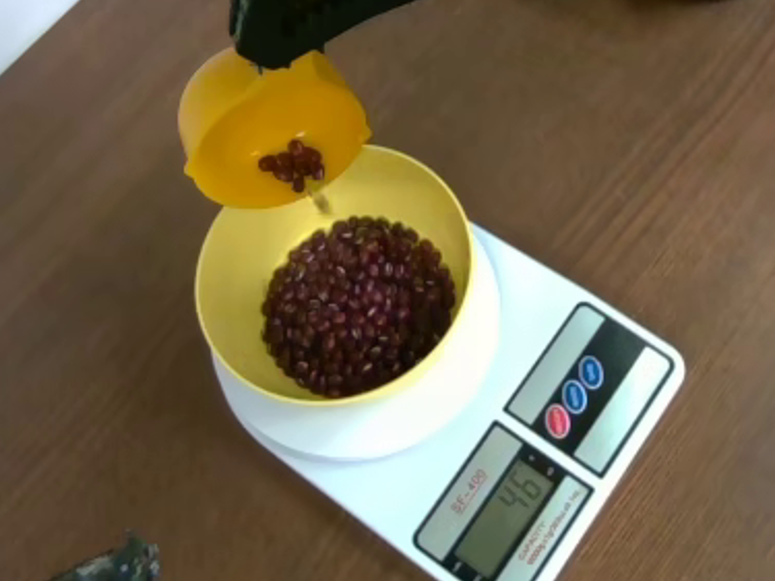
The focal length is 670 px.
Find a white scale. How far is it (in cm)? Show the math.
Position in the image: (474, 466)
Opposite edges: (356, 517), (528, 259)
Size in the image = sqrt((528 - 356)**2 + (517 - 259)**2) = 310 px
Actual size ~ 15.1 cm
Distance from the camera = focal length * actual size / size in the image = 670 * 15.1 / 310 = 32.6 cm
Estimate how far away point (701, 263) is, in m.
0.356
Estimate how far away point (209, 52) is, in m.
0.438
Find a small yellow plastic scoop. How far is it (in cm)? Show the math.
Position in the image: (251, 108)
Opposite edges: (180, 129), (368, 129)
Size in the image = 368 - 180 = 188 px
Actual size ~ 6.4 cm
Distance from the camera = focal length * actual size / size in the image = 670 * 6.4 / 188 = 22.8 cm
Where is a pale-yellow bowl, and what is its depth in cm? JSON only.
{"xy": [387, 187], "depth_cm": 31.3}
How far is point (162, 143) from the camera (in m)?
0.418
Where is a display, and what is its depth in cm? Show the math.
Position in the image: (521, 497)
Opposite edges: (471, 565), (536, 472)
Size in the image = sqrt((536 - 471)**2 + (565 - 472)**2) = 113 px
Actual size ~ 5.1 cm
Distance from the camera = focal length * actual size / size in the image = 670 * 5.1 / 113 = 30.2 cm
